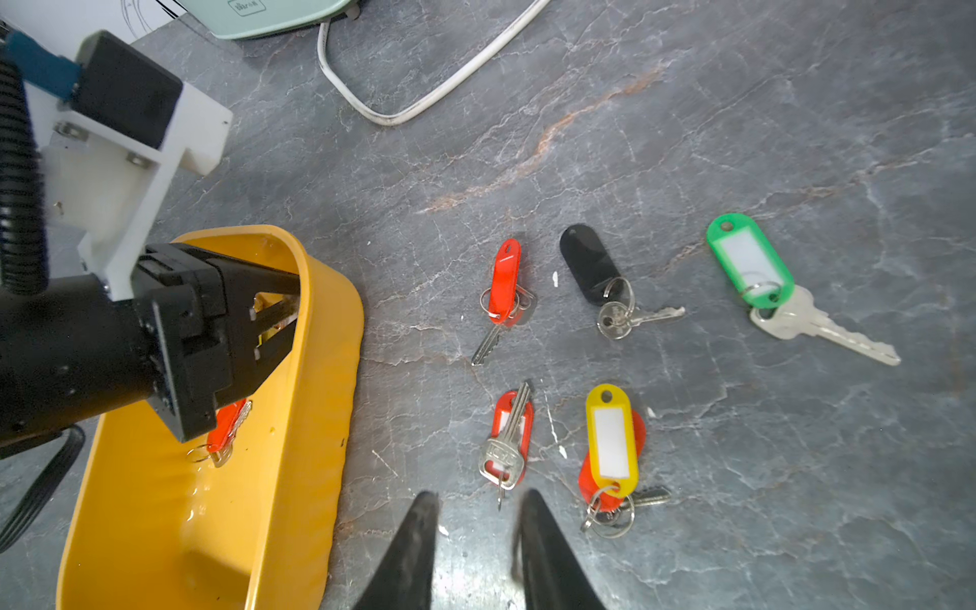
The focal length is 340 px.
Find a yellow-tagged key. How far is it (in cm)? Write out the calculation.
Position in the image: (608, 403)
Endpoints: (589, 443), (634, 439)
Size in pixels = sqrt((634 - 589)^2 + (443 - 439)^2) = 45 px
Physical size: about 2.1 cm
Distance = focal length * physical size / size in pixels = 340 * 2.1 / 45 = 15.9 cm
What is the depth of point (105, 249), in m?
0.138
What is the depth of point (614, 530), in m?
0.166
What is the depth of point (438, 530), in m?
0.197
